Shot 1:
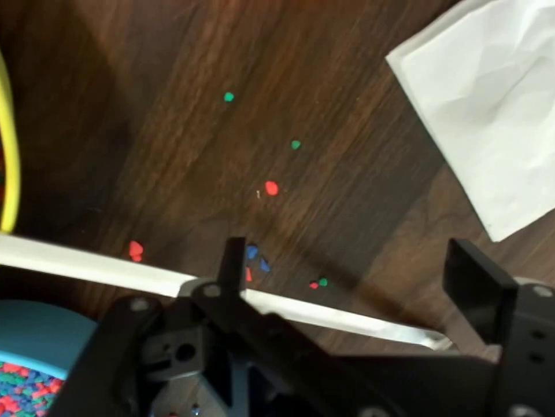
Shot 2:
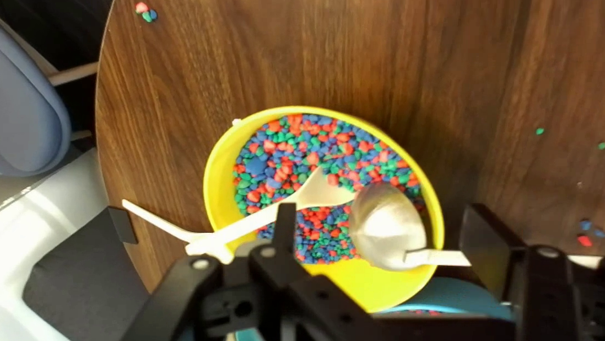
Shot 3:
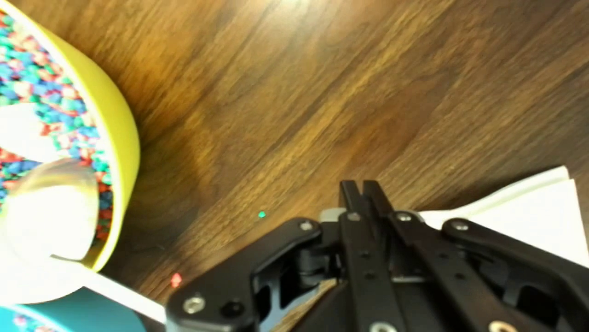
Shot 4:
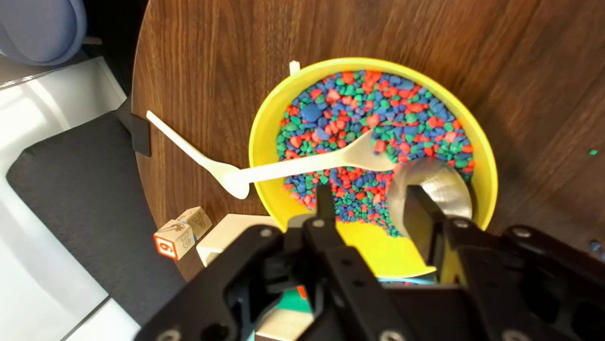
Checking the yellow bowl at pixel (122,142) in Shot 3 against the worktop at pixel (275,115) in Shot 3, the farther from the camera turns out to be the worktop.
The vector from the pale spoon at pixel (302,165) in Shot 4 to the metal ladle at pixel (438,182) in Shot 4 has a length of 9.4 cm.
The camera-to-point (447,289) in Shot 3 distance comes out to 8.3 cm.
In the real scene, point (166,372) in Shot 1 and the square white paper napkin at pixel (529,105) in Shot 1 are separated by 19.0 cm, point to point.
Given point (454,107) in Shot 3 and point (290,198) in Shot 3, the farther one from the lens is point (290,198) in Shot 3.
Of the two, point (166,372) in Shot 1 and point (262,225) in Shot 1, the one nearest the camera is point (166,372) in Shot 1.
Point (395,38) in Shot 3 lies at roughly 18.4 cm from the camera.
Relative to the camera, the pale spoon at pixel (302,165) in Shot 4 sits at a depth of 25.7 cm.
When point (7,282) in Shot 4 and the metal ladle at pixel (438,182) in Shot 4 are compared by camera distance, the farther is point (7,282) in Shot 4.
